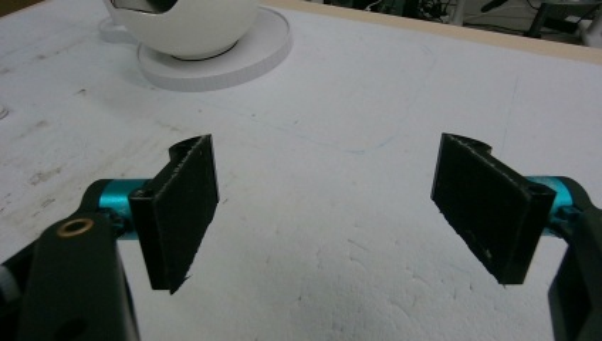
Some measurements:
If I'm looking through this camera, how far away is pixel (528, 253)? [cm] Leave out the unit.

7.6

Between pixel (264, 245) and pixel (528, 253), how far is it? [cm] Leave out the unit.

13.2

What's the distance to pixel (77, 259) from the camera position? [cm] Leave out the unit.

5.8

